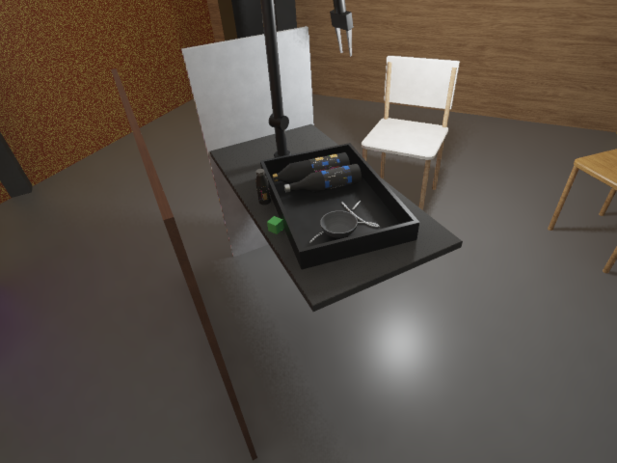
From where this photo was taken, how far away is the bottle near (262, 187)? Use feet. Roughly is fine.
5 feet.

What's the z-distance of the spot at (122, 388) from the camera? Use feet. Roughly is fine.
6 feet.

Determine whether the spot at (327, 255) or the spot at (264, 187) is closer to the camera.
The spot at (327, 255).

